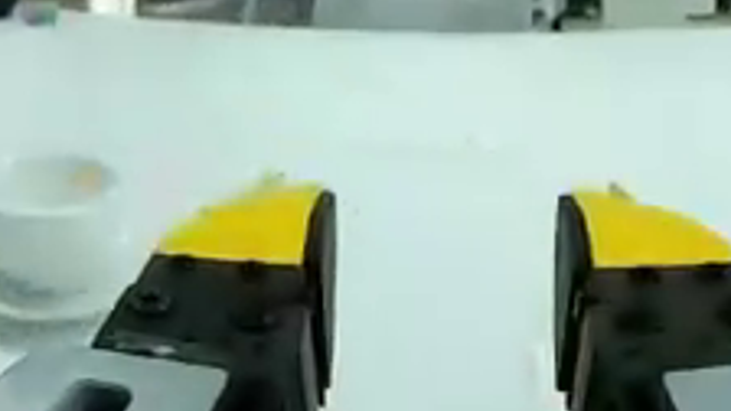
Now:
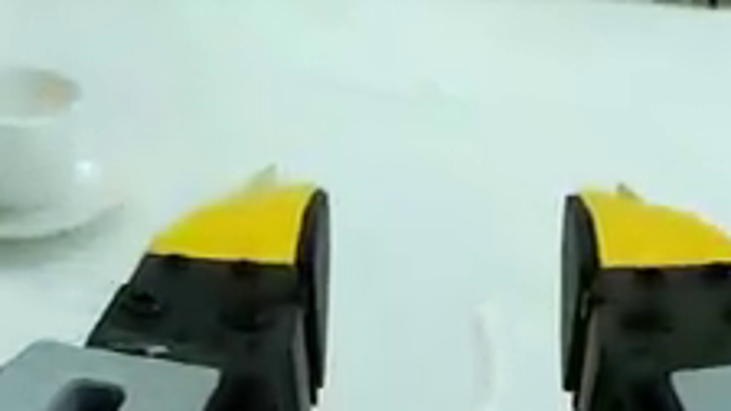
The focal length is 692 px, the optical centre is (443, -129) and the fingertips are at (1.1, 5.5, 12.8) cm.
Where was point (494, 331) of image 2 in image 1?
[541, 372]
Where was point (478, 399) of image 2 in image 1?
out of view
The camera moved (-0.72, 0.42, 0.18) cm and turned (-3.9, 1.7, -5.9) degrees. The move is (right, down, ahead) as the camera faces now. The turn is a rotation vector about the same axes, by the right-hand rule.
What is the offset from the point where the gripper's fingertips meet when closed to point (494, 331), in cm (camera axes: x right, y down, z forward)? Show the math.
In image 1: (541, 372)
Lens distortion: too large to triangulate
Depth by eye ≈ 27.3 cm
Right of the camera ≈ 2.4 cm
Down from the camera ≈ 21.7 cm
From the fingertips = (right, down, depth) - fingertips = (2.4, 21.7, 27.3) - (1.1, 5.5, 12.8) = (1.3, 16.2, 14.5) cm
Between the fingers? no
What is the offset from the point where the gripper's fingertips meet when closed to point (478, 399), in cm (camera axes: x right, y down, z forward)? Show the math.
In image 1: out of view, so can't triangulate
Depth by eye ≈ 22.3 cm
Right of the camera ≈ 1.4 cm
Down from the camera ≈ 21.7 cm
From the fingertips = (right, down, depth) - fingertips = (1.4, 21.7, 22.3) - (1.1, 5.5, 12.8) = (0.3, 16.2, 9.5) cm
Between the fingers? no
